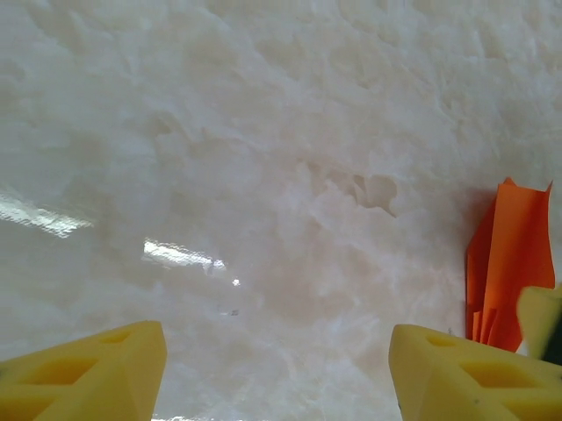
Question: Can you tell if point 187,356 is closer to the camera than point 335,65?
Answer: Yes.

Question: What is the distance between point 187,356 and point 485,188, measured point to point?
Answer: The distance is about 0.273 m.

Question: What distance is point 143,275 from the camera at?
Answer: 0.179 m or so.

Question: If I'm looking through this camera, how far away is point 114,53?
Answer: Looks like 0.179 m.

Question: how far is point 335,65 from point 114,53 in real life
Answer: That's roughly 0.139 m.

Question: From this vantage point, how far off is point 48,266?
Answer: Point 48,266 sits about 0.161 m away.

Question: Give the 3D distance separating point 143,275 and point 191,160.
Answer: Estimated: 0.067 m.

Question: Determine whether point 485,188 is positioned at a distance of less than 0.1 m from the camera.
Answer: No.

